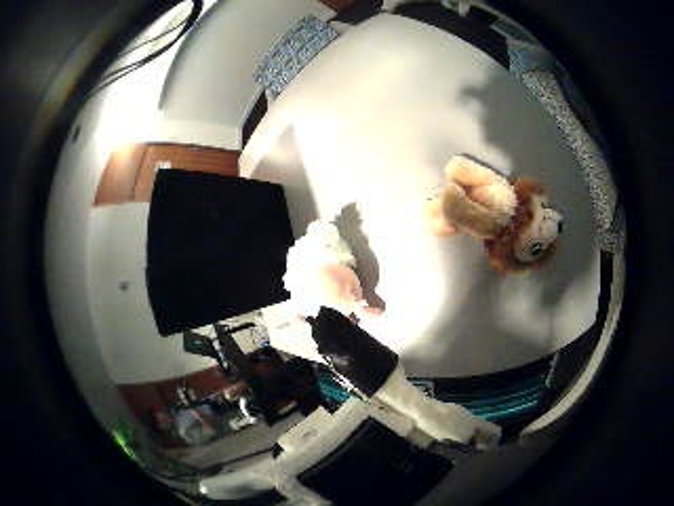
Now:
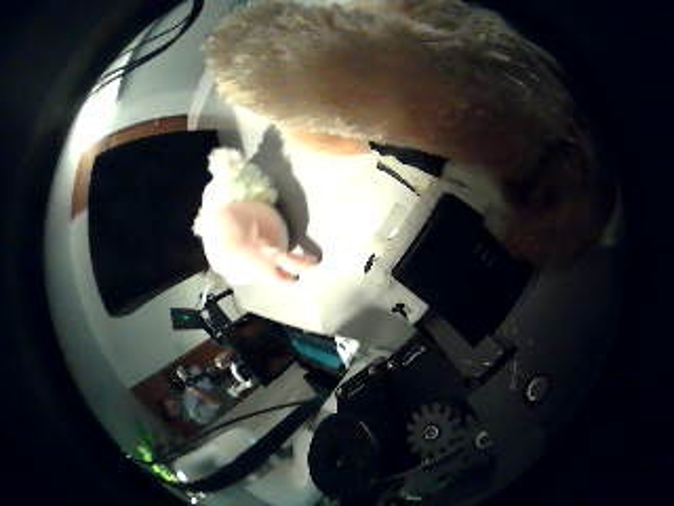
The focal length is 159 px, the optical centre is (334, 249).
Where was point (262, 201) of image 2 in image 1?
[349, 266]
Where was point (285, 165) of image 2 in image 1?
[362, 238]
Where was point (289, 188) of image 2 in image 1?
[363, 255]
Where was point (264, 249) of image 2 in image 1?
[351, 302]
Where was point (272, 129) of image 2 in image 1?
[352, 208]
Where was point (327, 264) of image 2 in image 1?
[388, 315]
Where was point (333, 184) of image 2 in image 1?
[403, 260]
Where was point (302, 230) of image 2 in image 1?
[371, 288]
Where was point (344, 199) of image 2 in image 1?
[410, 270]
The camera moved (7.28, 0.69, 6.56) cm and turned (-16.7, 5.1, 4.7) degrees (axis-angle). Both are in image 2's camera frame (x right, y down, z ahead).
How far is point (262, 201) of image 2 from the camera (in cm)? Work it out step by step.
In image 1: (349, 266)
Lens distortion: small
With the camera's turn undone = (349, 266) rotated by (16.7, -5.1, -4.7) degrees = (334, 219)
Parallax in x = 334 - 262 = 72 px
Pixels from centre = 334 - 334 = 0 px
Depth = (focal length * move right - pixels from centre * move ahead) / parallax = (159 * 7.28 - 0 * 6.56) / 72 = (1157.52 - 0) / 72 = 1157.52 / 72 = 16.1 cm
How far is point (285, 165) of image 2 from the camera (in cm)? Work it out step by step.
In image 1: (362, 238)
Lens distortion: too large to triangulate
Depth by eye ~ 16.3 cm
